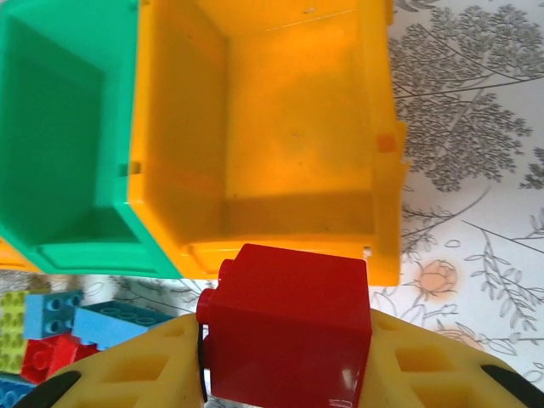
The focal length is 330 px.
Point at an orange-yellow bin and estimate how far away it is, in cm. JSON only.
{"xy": [269, 135], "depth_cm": 22.1}
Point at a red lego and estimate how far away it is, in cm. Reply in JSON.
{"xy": [286, 346], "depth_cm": 8.0}
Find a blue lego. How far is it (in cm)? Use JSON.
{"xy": [49, 310], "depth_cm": 24.3}
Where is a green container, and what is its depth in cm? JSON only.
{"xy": [69, 50], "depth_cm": 27.0}
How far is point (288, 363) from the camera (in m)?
0.08
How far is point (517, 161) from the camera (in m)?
0.17
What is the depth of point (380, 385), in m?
0.07
